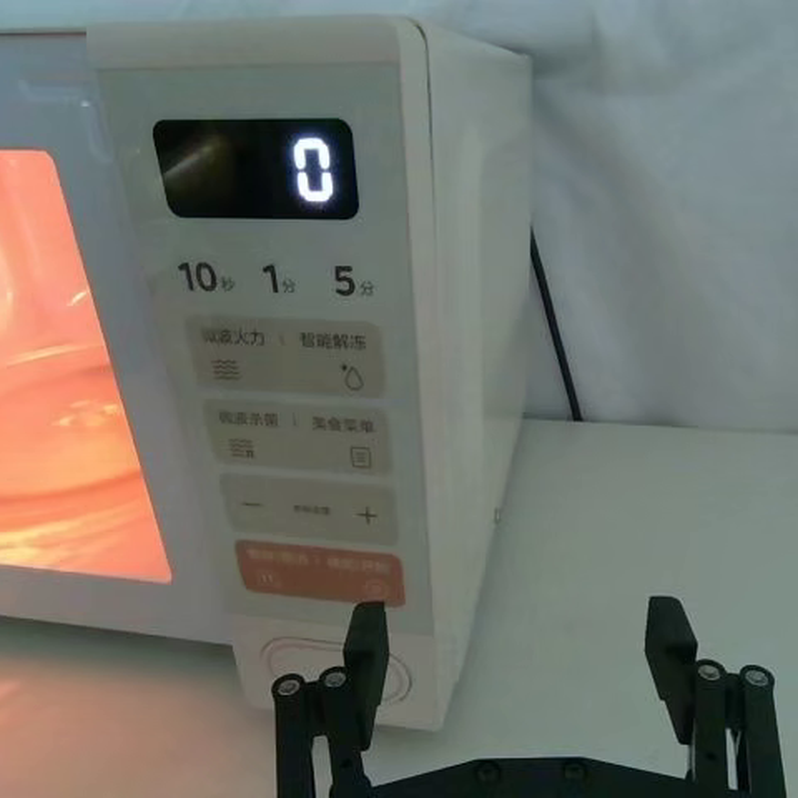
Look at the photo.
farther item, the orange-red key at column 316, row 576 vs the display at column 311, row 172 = orange-red key
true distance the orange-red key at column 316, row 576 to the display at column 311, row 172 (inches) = 5.0
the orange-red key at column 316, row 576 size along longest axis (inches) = 2.3
